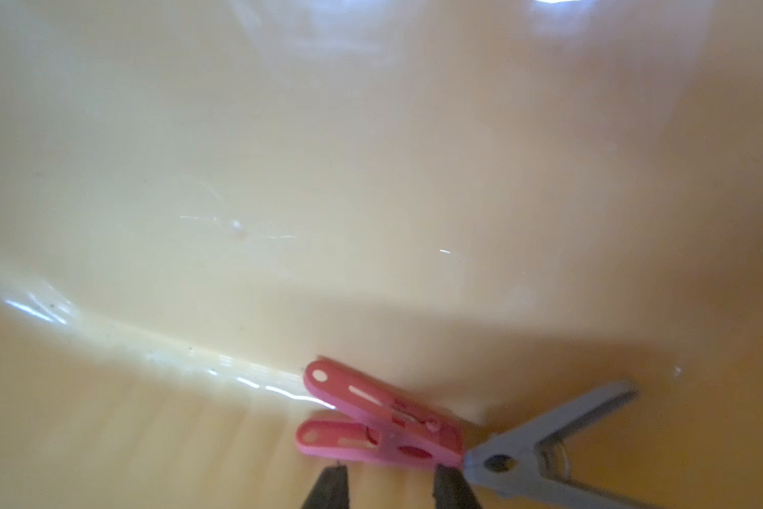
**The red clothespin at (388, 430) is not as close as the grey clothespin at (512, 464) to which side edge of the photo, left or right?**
right

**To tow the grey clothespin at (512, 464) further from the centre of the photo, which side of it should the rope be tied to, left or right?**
right

